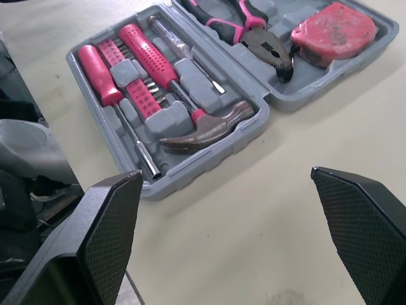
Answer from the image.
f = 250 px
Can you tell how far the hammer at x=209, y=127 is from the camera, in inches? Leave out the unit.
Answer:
7.7
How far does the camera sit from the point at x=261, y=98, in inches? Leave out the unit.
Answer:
7.7
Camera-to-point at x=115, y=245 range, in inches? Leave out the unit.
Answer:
2.8
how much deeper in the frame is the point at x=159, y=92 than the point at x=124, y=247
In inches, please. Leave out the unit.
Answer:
5.7
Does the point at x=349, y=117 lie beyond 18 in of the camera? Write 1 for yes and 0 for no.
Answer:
0
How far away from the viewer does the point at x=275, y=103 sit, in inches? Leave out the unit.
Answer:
7.9
